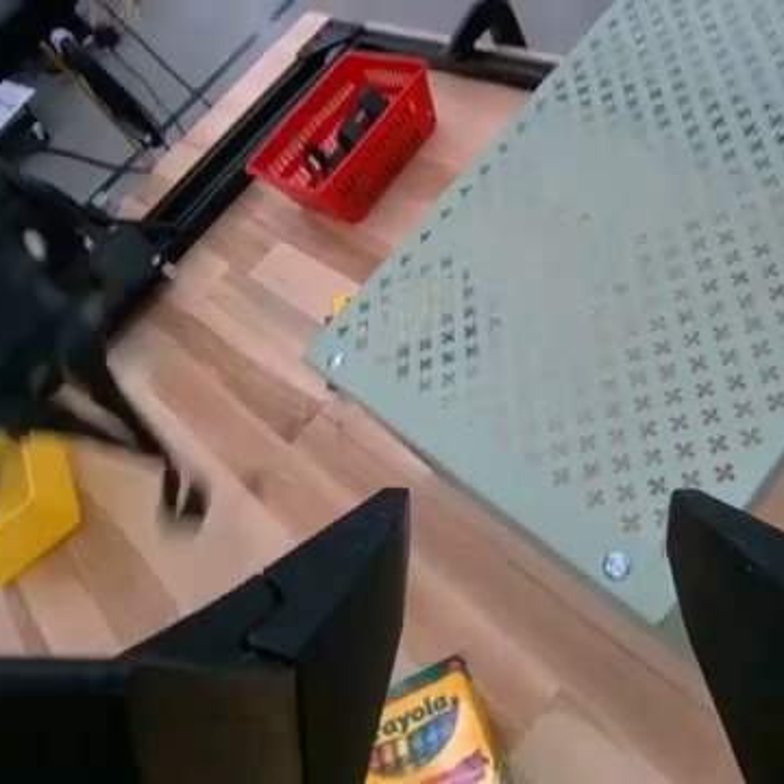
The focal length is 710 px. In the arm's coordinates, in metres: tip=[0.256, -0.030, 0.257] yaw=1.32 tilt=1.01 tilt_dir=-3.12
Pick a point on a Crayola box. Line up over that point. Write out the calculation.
Crayola box: pixel (436, 750)
Where the gripper would land: (741, 747)
Gap right in the picture ≈ -0.136 m
Gap up in the picture ≈ 0.002 m
Picture right, in the arm's axes = (cos(yaw), sin(yaw)) = (cos(1.32), sin(1.32)) = (0.248, 0.969)
Picture up, in the arm's axes = (-sin(yaw), cos(yaw)) = (-0.969, 0.248)
Move = gap right × picture right + gap up × picture up = -0.136 × (0.248, 0.969) + 0.002 × (-0.969, 0.248) = (-0.036, -0.131) m
Target = tip + move = (0.256, -0.030) + (-0.036, -0.131) = (0.220, -0.161) m
Distance to move = √((-0.036)² + (-0.131)²) = 0.136 m
Already lined up (within 0.02 m)? 0.136 ≥ 0.02, so no
